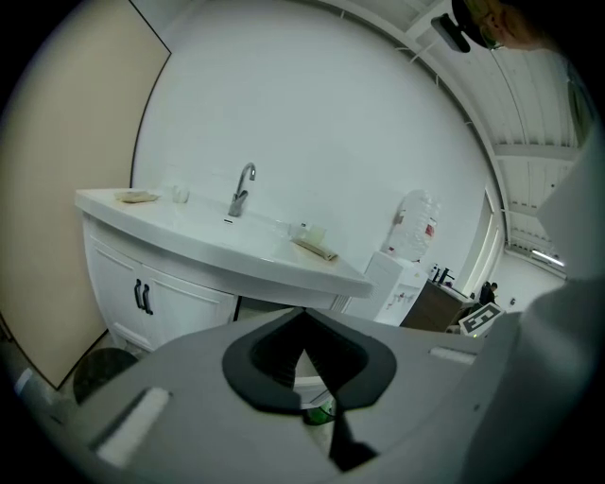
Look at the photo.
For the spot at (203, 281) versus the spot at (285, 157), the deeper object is the spot at (285, 157).
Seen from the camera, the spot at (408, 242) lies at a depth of seventy-six centimetres.
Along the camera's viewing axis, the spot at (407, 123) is seventy-four centimetres out.
